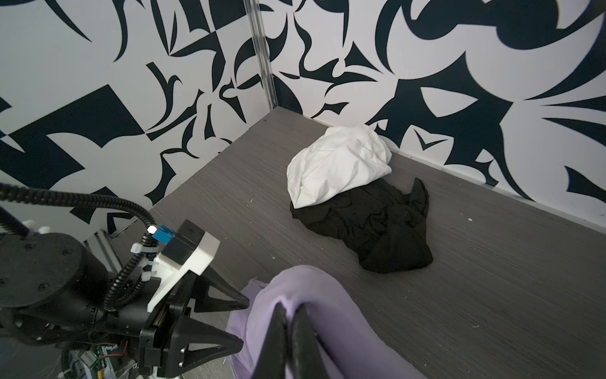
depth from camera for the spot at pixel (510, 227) Around 45.5 cm
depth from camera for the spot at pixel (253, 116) Around 89.1 cm
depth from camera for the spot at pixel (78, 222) Around 58.6 cm
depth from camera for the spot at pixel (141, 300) Around 23.4 cm
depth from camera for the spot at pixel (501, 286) Around 39.5 cm
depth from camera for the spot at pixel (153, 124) Around 62.5 cm
